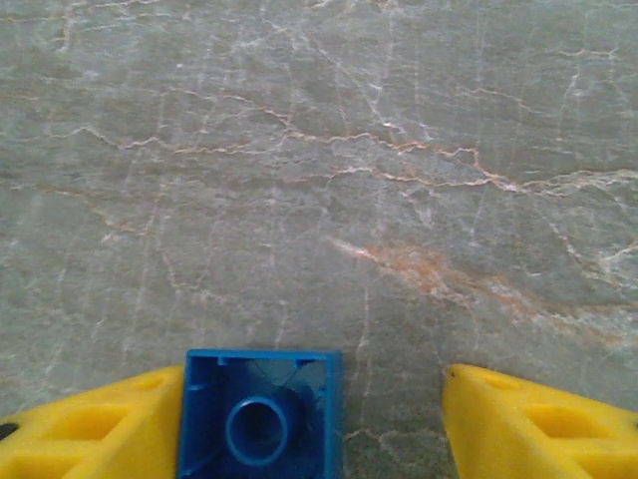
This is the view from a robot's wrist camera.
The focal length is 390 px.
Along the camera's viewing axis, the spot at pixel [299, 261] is 10.8cm out.
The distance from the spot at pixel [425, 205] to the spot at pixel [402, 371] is 4.4cm.
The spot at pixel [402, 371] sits 9.7cm from the camera.
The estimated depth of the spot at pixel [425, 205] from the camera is 10.6cm.
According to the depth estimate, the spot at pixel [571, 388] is 9.0cm from the camera.
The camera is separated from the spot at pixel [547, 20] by 11.3cm.
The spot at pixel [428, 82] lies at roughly 11.5cm from the camera.
